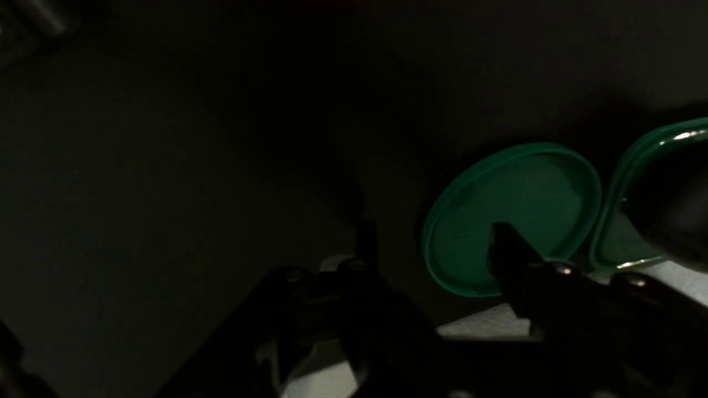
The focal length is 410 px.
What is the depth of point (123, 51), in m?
0.116
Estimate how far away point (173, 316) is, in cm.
18.0
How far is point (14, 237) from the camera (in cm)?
14.2
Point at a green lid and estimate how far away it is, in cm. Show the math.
Pixel: (529, 188)
Opposite edges: (425, 261), (595, 172)
Size in the image = √((595 - 425)² + (261 - 172)²) = 192 px
Physical size ≈ 8.2 cm
Depth = focal length · physical size / size in the image = 410 · 8.2 / 192 = 17.5 cm
